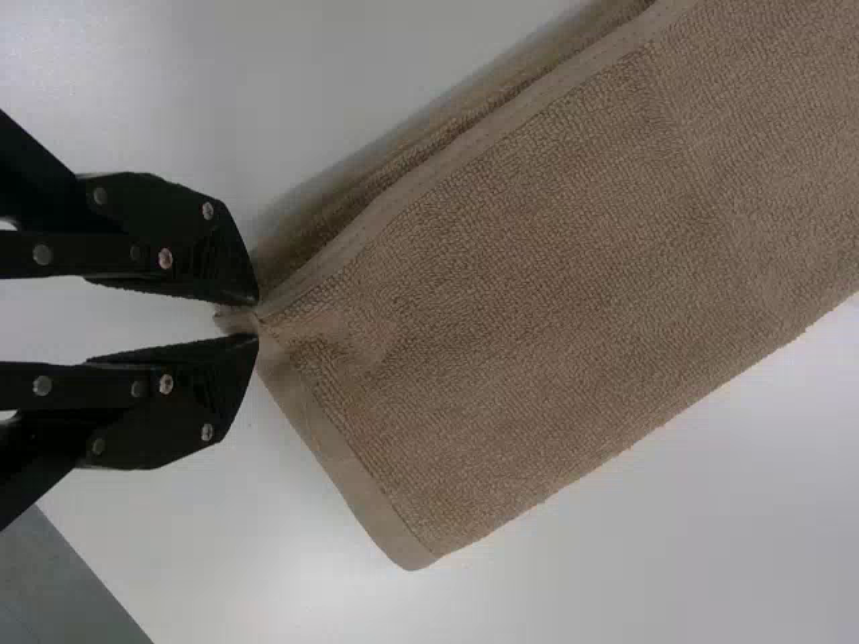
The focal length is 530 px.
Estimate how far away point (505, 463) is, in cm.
23.4
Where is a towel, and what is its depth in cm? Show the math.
Location: (537, 295)
Opposite edges: (482, 70), (696, 400)
Size in pixels = √((696 − 482)² + (400 − 70)²) = 393 px
Actual size ≈ 17.2 cm
Depth = focal length × actual size ÷ size in pixels = 530 × 17.2 ÷ 393 = 23.2 cm
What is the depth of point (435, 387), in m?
0.223
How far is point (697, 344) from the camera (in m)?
0.237
